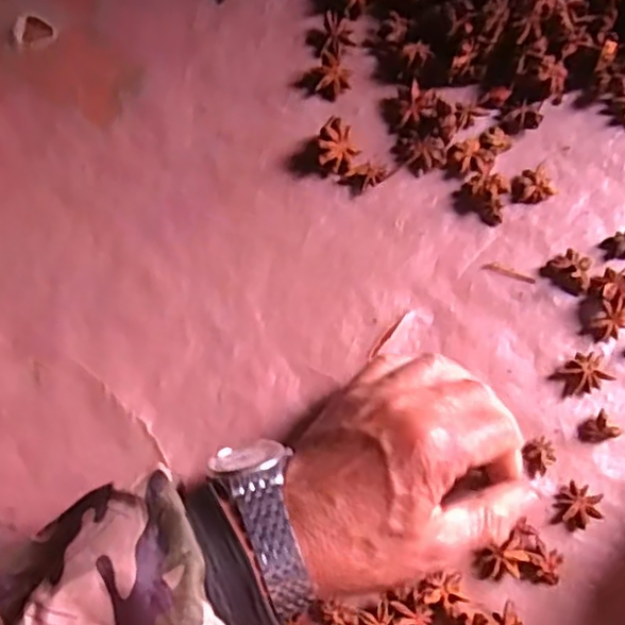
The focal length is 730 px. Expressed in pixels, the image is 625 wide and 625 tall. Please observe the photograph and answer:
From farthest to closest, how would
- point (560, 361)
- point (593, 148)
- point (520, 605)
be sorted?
point (593, 148), point (560, 361), point (520, 605)

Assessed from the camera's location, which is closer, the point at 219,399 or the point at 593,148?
the point at 219,399

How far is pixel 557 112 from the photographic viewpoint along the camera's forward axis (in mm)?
464

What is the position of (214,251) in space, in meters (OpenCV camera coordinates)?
(-0.057, -0.035, 0.421)

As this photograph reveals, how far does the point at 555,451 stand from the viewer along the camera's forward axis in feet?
1.29

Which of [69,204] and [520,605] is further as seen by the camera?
[69,204]

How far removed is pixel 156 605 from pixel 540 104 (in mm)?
369

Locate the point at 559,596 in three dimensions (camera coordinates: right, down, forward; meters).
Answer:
(0.127, 0.146, 0.367)

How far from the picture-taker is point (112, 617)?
27.5 cm

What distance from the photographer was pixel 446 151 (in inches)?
17.50

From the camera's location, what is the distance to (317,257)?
0.42 metres

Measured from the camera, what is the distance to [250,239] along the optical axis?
0.42 metres

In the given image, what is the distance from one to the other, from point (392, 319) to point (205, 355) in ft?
0.35

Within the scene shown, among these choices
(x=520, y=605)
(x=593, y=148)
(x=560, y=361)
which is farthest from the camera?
(x=593, y=148)

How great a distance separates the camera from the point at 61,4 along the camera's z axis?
0.47 m

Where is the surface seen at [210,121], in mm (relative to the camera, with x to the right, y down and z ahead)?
(-62, -116, 450)

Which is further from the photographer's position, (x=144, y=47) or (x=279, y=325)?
(x=144, y=47)

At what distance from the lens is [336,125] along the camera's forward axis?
0.42 m

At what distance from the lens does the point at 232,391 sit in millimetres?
395

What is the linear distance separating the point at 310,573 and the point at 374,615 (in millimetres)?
76

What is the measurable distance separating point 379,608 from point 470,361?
142 millimetres

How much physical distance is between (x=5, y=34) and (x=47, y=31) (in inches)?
1.05

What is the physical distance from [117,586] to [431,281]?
0.798 feet
